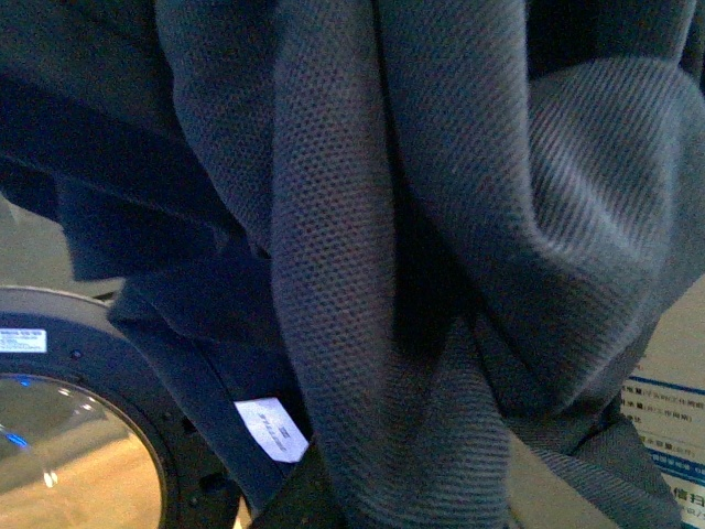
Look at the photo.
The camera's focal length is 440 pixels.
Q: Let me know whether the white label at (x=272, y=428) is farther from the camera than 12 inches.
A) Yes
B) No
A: B
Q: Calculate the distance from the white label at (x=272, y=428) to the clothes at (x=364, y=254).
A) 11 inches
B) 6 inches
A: B
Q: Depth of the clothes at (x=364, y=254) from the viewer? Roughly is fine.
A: 2 inches
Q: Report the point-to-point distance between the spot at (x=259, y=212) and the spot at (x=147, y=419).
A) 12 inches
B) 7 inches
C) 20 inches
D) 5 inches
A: C
